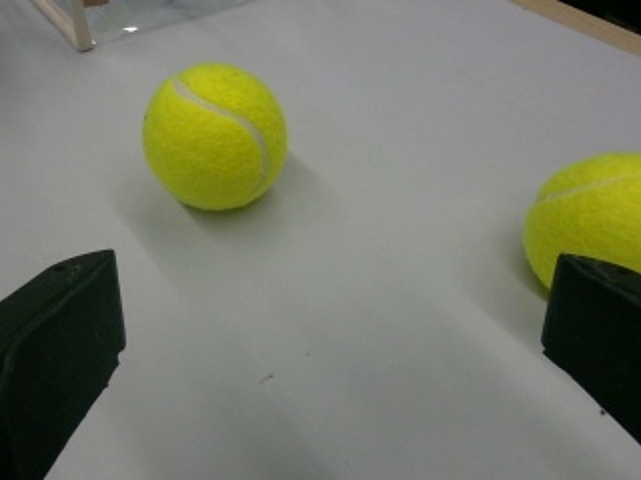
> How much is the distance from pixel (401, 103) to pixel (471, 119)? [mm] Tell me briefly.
Straight line: 46 mm.
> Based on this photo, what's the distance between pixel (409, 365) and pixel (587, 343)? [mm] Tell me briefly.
Straight line: 103 mm.
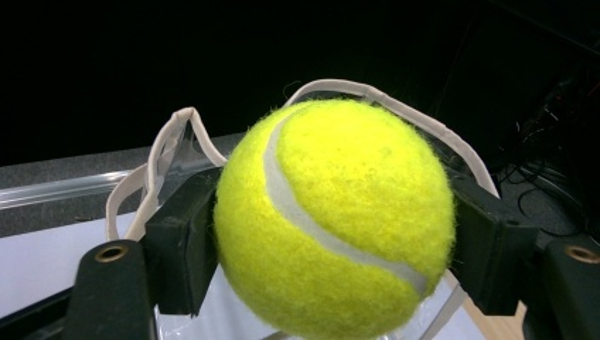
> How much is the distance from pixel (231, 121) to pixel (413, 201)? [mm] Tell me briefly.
Straight line: 1345 mm.
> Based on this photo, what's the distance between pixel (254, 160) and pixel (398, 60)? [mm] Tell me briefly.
Straight line: 1415 mm.
